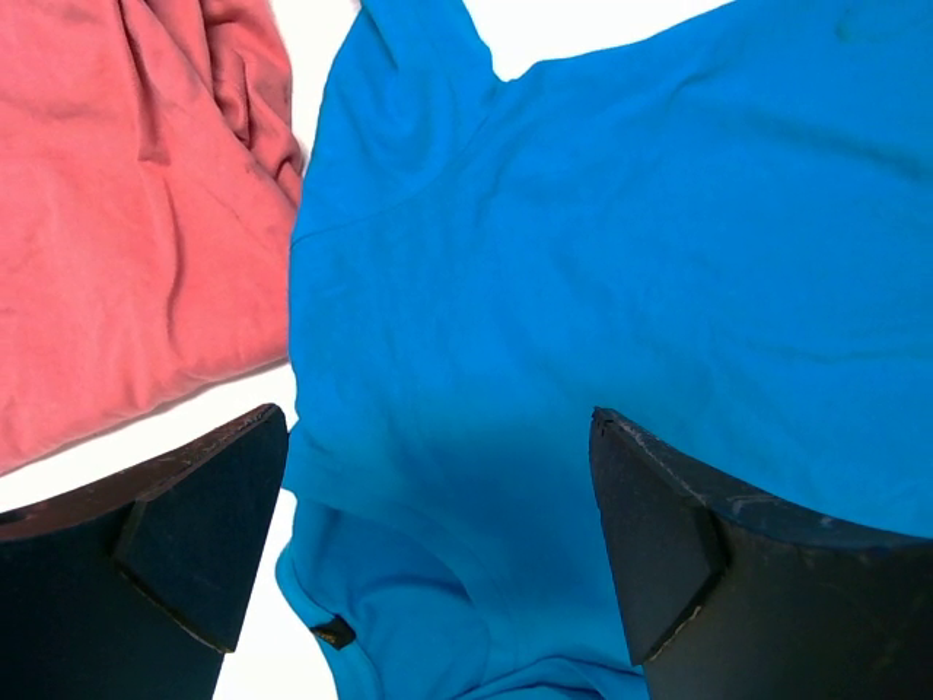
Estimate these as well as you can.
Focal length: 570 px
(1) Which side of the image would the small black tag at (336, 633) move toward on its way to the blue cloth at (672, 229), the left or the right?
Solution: right
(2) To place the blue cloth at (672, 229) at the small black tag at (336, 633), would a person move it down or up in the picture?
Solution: down
